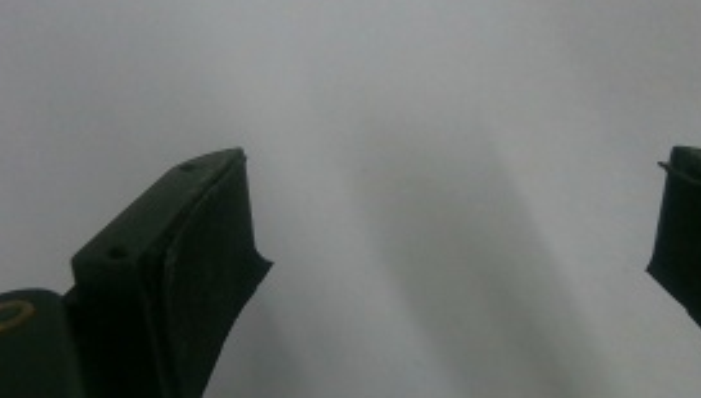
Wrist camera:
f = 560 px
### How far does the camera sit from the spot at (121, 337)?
7.4 cm.

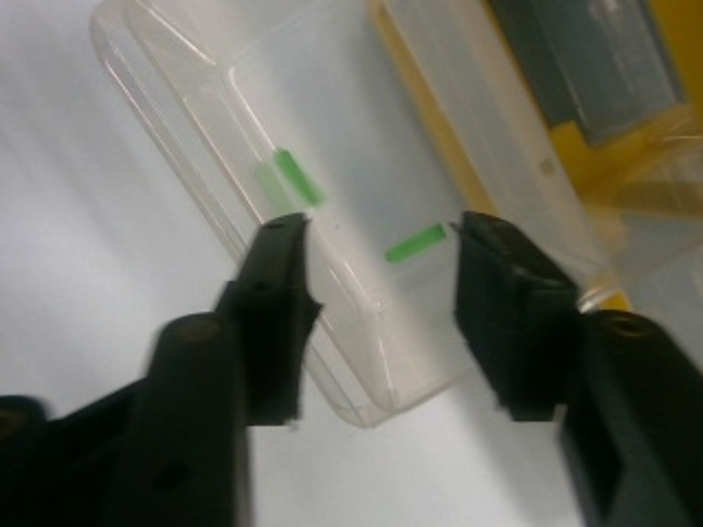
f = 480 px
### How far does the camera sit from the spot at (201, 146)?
29.9 cm.

